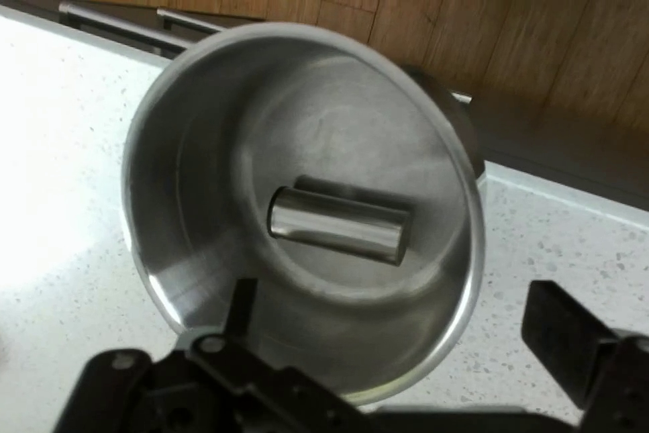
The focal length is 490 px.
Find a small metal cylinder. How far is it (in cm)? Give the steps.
Location: (358, 229)
Edge pixels: (268, 211), (407, 239)
Apparent size = √((407 - 268)² + (239 - 211)²) = 142 px
Physical size ≈ 8.1 cm
Depth = focal length × physical size / apparent size = 490 × 8.1 / 142 = 28.0 cm
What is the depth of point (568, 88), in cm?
99.4
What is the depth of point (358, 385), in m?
0.227
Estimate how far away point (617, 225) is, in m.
0.249
